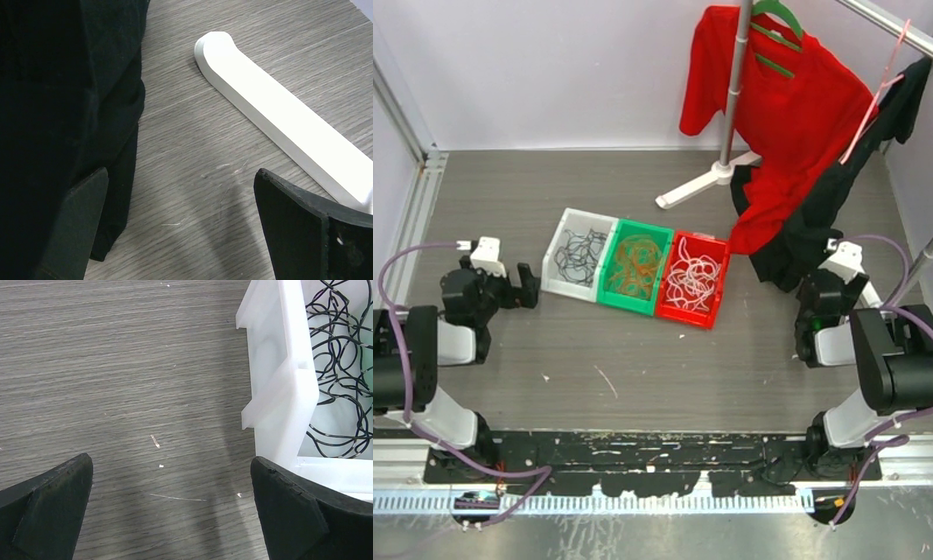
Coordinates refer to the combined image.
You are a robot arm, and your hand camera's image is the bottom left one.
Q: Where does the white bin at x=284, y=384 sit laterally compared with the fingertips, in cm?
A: Probably 5.4 centimeters to the right.
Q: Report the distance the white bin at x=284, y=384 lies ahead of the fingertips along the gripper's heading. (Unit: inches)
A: Looks like 0.6 inches.
